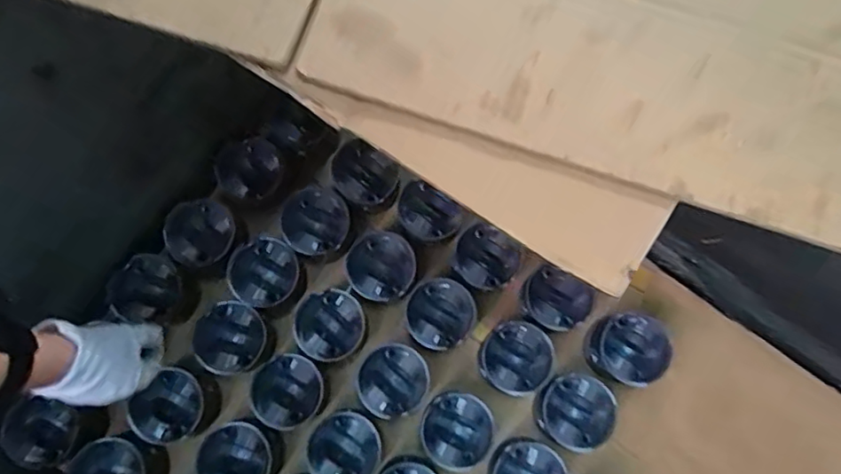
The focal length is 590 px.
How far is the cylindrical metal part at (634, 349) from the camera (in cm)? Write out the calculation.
Edges: (584, 349), (673, 349)
Real size ~ 11.7 cm
Size in the image = 673 - 584 = 89 px
Depth = focal length * real size / size in the image = 590 * 11.7 / 89 = 77.6 cm
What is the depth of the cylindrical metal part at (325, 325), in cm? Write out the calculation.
Edges: (329, 288), (330, 363)
Real size ~ 9.8 cm
Size in the image = sqrt((330 - 329)**2 + (363 - 288)**2) = 75 px
Depth = focal length * real size / size in the image = 590 * 9.8 / 75 = 77.1 cm
